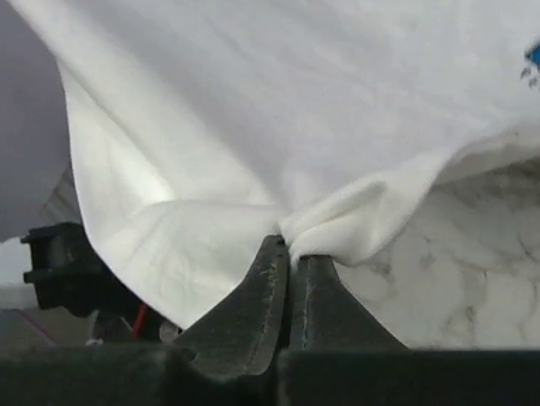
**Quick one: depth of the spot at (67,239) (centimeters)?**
Roughly 62.2 cm

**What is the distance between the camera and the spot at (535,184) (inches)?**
Roughly 17.6 in

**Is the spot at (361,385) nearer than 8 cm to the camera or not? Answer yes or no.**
Yes

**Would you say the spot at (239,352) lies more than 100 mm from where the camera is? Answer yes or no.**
No

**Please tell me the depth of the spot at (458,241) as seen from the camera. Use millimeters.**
Roughly 474 mm

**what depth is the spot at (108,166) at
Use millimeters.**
Roughly 275 mm

